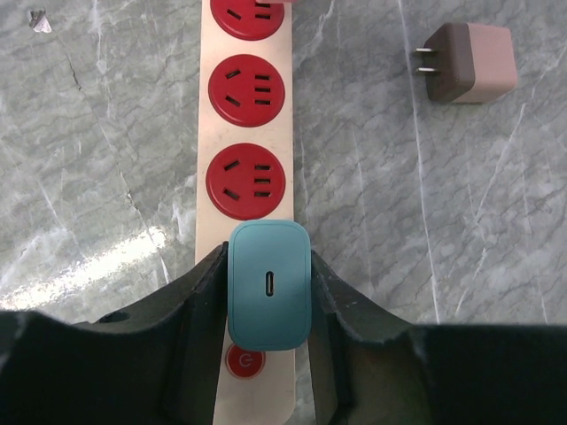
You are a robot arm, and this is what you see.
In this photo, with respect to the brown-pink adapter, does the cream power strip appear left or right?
left
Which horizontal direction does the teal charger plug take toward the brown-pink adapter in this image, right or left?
right
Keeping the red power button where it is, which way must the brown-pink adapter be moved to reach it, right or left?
left
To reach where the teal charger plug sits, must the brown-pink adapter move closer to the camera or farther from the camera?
closer
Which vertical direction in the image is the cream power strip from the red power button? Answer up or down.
up
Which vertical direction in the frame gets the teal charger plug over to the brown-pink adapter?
up
